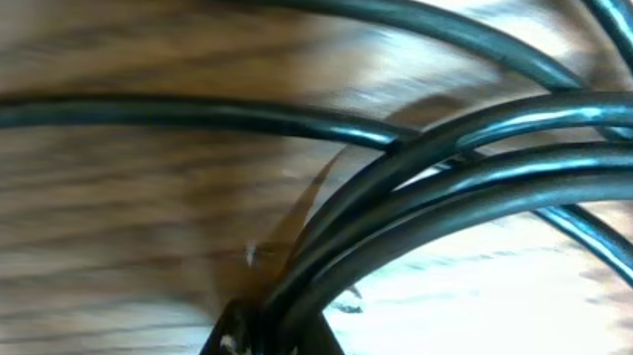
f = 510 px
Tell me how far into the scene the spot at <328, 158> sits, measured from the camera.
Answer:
roughly 8.2 centimeters
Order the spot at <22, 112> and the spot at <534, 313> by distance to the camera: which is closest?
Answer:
the spot at <22, 112>
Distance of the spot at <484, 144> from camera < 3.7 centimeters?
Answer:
no
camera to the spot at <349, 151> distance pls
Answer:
roughly 8.2 centimeters
